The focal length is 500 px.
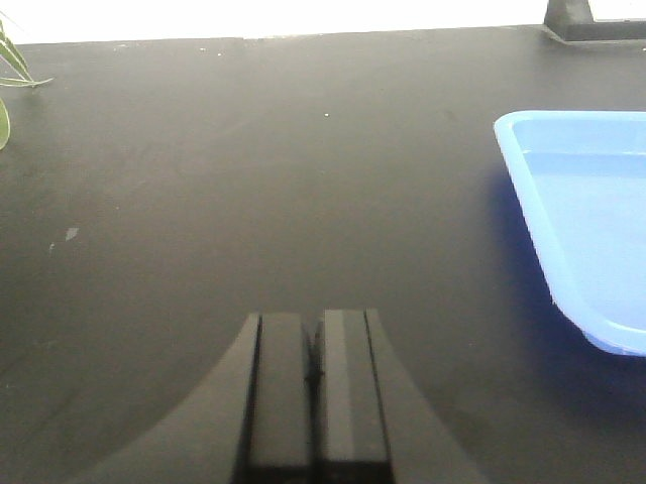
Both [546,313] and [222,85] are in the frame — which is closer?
[546,313]

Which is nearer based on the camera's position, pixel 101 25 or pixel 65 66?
pixel 65 66

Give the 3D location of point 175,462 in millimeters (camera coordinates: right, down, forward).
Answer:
(-18, 31, 65)

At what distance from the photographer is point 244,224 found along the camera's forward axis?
36.7 cm

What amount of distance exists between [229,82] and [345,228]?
324mm

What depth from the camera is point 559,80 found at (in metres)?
0.557

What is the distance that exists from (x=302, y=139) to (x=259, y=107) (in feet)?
0.303

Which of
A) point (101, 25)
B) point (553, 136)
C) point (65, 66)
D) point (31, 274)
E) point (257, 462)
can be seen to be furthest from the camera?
point (101, 25)

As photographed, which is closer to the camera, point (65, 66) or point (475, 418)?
point (475, 418)

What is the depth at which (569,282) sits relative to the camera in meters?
0.258

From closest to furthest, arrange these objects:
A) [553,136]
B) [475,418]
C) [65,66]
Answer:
[475,418] → [553,136] → [65,66]

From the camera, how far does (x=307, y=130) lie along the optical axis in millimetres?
489

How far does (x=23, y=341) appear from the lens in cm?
28.5

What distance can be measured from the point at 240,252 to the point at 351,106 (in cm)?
25.4

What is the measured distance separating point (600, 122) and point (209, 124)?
35.3 cm

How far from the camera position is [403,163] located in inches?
16.82

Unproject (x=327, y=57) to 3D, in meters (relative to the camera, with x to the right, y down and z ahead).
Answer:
(0.019, -0.214, 0.657)

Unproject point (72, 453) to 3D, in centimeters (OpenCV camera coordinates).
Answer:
(-11.0, 10.6, 23.0)

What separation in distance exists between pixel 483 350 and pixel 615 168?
22.8cm

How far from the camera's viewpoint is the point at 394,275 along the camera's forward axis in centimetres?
31.5

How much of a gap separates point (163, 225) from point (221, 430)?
1.030 ft

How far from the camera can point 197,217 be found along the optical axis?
1.237 feet

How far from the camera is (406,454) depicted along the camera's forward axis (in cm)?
6.9
